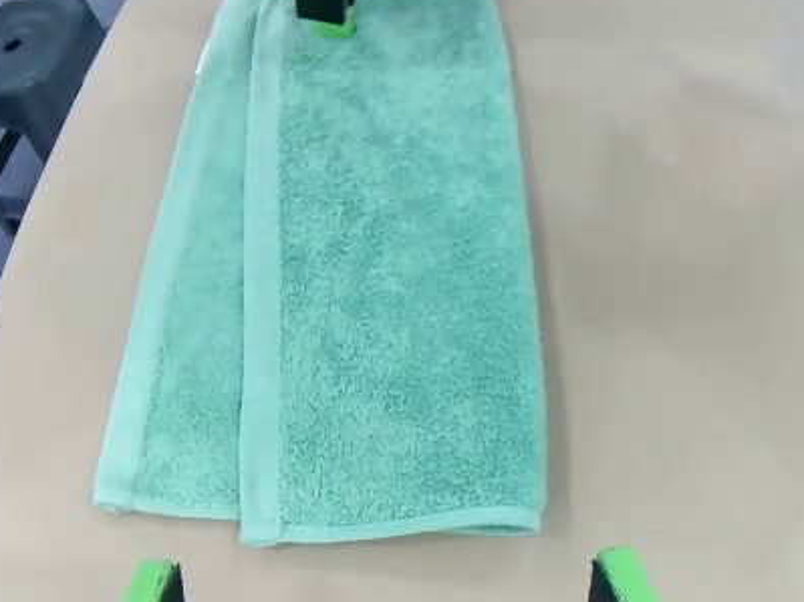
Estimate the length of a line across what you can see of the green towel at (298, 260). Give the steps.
Real size ≈ 19.5 cm
Opposite edges: (145, 268), (529, 250)
Apparent size = sqrt((529 - 145)^2 + (268 - 250)^2) = 384 px
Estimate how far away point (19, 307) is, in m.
0.356
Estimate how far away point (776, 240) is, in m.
0.359
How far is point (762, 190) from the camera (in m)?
0.373
